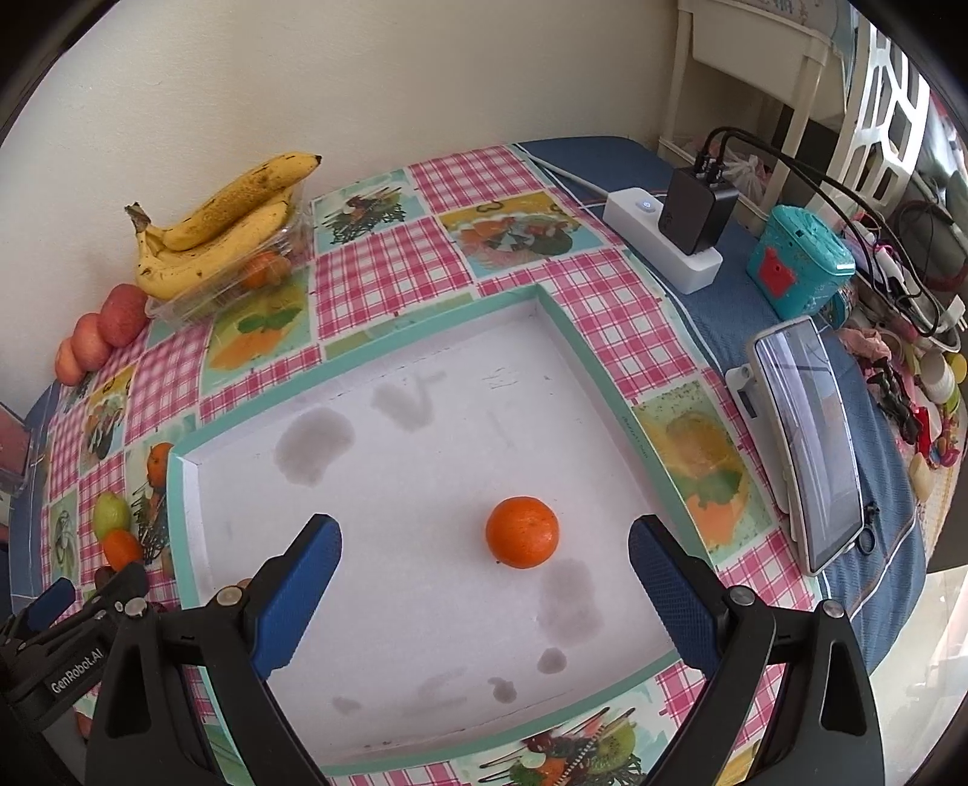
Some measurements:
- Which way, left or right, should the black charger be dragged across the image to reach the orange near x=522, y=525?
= left
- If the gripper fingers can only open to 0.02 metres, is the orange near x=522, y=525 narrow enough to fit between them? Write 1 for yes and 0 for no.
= 0
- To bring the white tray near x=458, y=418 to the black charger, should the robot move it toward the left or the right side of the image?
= right
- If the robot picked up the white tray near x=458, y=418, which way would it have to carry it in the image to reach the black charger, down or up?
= up
